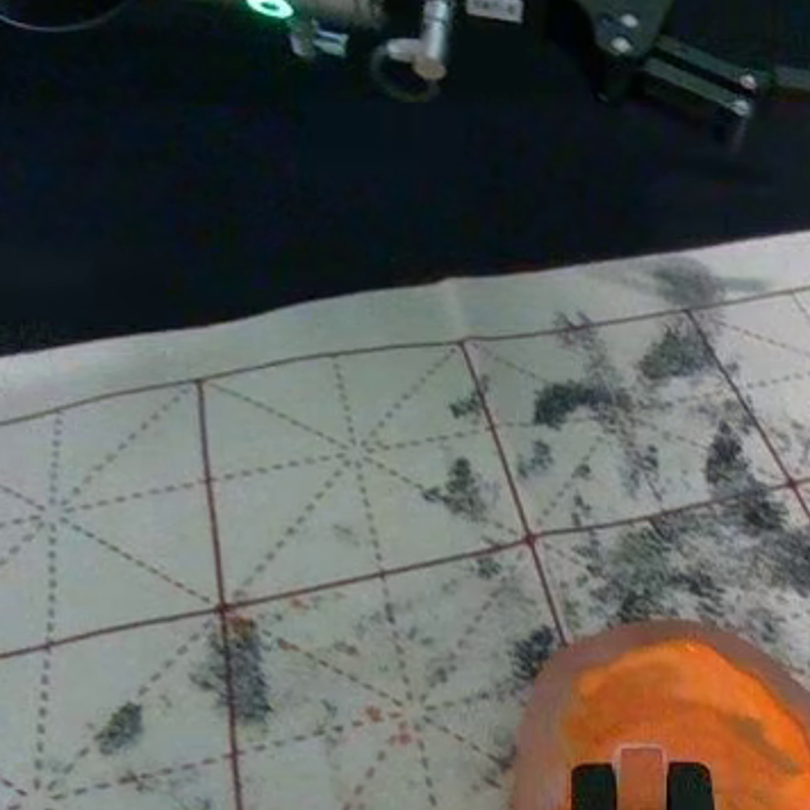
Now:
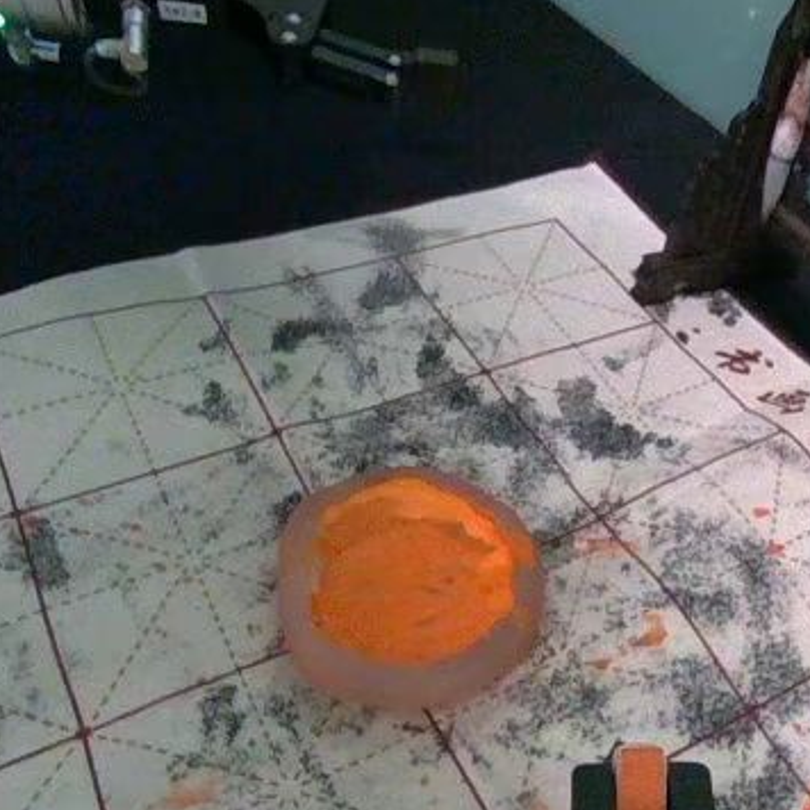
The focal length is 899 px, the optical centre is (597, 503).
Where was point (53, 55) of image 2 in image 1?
[338, 49]
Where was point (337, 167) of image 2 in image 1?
[627, 188]
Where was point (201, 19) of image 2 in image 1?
[514, 16]
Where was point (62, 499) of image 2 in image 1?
[274, 597]
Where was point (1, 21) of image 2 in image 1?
[287, 10]
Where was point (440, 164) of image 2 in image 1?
[747, 194]
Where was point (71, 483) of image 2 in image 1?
[288, 576]
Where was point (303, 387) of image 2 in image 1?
[566, 479]
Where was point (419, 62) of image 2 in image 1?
[778, 86]
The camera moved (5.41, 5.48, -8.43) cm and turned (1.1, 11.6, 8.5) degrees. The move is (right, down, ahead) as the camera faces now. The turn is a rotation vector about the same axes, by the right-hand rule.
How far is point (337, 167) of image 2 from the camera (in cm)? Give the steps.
In image 1: (627, 188)
Lens distortion: small
With the camera's turn undone = (627, 188) rotated by (-1.1, -11.6, -8.5) degrees = (398, 214)
Parallax in x = 398 − 337 = 61 px
Pixels from centre = 398 − 597 = -199 px
Depth = (focal length × move right − pixels from centre × move ahead) ÷ parallax = (899 × 5.41 − (-199) × (-8.43)) ÷ 61 = (4863.59 − 1677.57) ÷ 61 = 3186.02 ÷ 61 = 52.2 cm
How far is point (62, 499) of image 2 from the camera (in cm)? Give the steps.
In image 1: (274, 597)
Lens distortion: small
With the camera's turn undone = (274, 597) rotated by (-1.1, -11.6, -8.5) degrees = (70, 691)
Parallax in y = 691 − 499 = 192 px
Pixels from centre = 691 − 503 = 188 px
Depth = (focal length × move down − pixels from centre × move ahead) ÷ parallax = (899 × 5.48 − 188 × (-8.43)) ÷ 192 = (4926.52 − (-1584.84)) ÷ 192 = 6511.36 ÷ 192 = 33.9 cm
